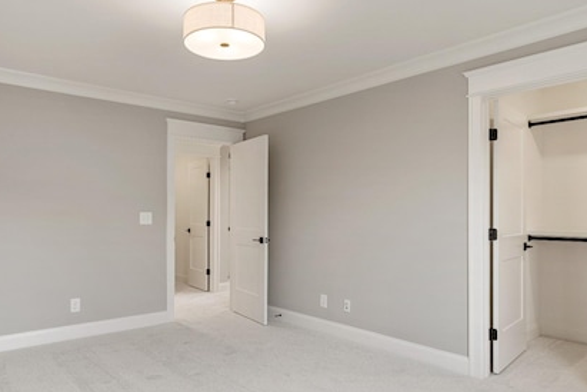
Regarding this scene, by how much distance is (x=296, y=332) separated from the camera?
4321mm

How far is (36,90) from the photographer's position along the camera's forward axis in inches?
154

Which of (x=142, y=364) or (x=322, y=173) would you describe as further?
(x=322, y=173)

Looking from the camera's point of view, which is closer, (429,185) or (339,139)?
(429,185)

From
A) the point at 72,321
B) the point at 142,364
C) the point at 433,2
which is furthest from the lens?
the point at 72,321

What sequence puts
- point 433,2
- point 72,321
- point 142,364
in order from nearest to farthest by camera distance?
1. point 433,2
2. point 142,364
3. point 72,321

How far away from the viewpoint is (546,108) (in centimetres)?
430

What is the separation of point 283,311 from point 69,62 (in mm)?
3188

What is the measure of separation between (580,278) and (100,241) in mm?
4691

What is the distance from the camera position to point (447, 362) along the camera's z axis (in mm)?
3330

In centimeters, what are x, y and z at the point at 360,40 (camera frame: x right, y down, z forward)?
(47, -109, 317)

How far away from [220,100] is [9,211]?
2321 millimetres

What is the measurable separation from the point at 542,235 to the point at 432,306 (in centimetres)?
160

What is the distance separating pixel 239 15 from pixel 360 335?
9.60ft

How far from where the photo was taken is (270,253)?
5.03 m

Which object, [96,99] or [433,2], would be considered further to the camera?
[96,99]

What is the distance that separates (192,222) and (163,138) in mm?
2706

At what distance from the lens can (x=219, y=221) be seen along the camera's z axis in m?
6.68

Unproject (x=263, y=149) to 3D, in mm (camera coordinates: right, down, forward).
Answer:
(-330, -490, 4697)

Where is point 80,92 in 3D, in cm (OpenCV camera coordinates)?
(-205, -99, 417)

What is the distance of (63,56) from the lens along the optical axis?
3387 mm

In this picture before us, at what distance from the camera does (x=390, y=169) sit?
12.4 feet

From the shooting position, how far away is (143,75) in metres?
3.88
